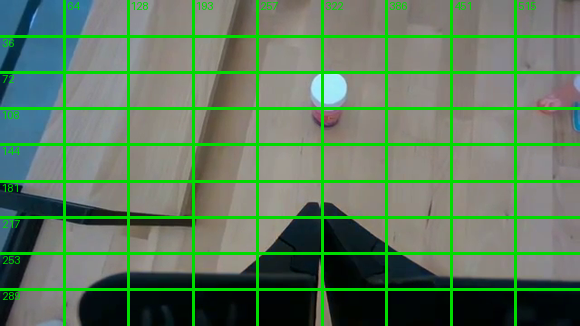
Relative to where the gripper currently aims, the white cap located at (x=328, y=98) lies 28 mm right and 16 mm up.
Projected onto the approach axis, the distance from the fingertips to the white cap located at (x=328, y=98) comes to 224 mm.
